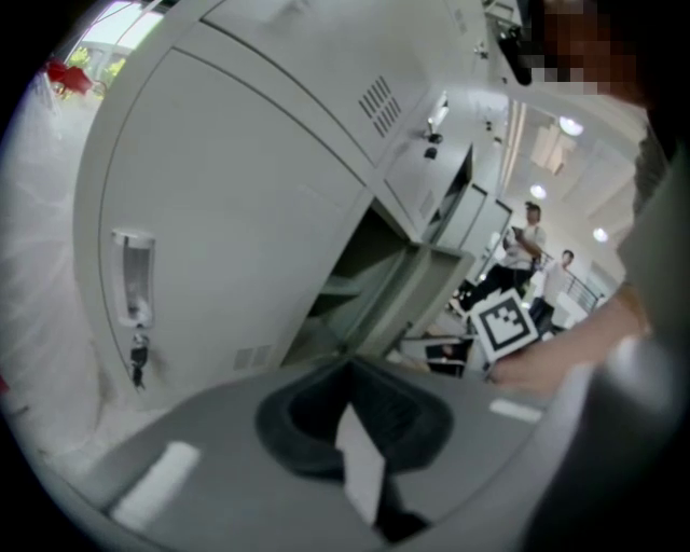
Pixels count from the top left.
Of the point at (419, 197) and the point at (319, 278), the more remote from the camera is the point at (419, 197).
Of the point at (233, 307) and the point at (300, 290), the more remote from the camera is the point at (300, 290).
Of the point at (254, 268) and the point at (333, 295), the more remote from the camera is the point at (333, 295).
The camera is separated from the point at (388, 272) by 49.3 cm.
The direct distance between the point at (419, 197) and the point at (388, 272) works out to 23.3 cm.
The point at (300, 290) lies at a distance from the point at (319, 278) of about 3.9 cm.
